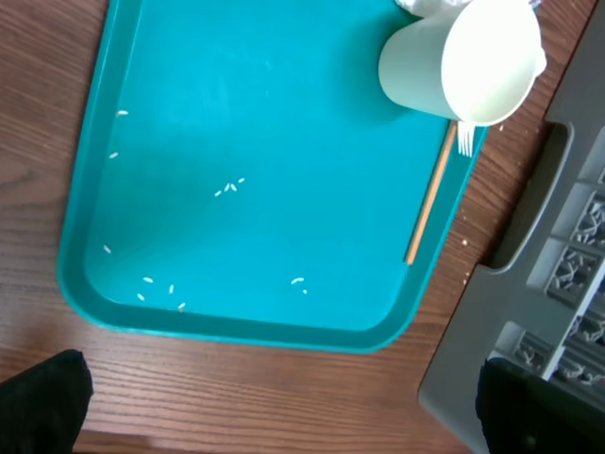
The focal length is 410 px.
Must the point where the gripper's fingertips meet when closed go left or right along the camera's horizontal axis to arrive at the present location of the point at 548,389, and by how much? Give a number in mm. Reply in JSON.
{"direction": "right", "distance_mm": 51}

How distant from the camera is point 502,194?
1.352 feet

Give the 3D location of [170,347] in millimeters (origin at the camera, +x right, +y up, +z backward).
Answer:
(-104, -95, -318)

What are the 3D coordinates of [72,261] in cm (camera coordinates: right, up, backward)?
(-14.9, -2.2, -25.8)

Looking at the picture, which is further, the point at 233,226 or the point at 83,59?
the point at 233,226

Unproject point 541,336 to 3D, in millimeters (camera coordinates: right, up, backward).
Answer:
(206, -94, -359)

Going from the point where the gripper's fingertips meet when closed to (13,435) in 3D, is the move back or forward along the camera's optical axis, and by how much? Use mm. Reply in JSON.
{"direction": "back", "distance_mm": 27}

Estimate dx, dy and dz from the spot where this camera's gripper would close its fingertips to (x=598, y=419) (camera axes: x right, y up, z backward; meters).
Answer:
(0.052, 0.003, 0.028)

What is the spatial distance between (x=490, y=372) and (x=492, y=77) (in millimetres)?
215

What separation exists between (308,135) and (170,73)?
0.105 m

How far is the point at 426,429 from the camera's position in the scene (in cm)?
47.5

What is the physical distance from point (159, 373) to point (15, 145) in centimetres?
19.5

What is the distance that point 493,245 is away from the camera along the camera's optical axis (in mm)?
428

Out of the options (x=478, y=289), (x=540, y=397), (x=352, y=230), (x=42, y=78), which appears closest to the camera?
(x=540, y=397)

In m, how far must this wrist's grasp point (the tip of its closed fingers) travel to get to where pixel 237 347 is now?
0.262

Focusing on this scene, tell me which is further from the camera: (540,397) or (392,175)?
(392,175)

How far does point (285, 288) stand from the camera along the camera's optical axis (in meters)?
0.338

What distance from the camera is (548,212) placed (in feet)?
1.241

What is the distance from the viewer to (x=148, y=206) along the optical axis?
27.6cm

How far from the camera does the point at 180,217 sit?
28.6 cm

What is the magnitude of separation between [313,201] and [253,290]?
3.37 inches

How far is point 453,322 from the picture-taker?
0.433 meters

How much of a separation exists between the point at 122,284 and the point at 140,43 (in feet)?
0.526

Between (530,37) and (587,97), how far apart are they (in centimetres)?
16.0

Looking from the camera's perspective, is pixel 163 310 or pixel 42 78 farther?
pixel 163 310

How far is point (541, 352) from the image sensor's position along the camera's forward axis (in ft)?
1.171

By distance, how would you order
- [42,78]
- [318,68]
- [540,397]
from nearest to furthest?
[540,397] < [42,78] < [318,68]
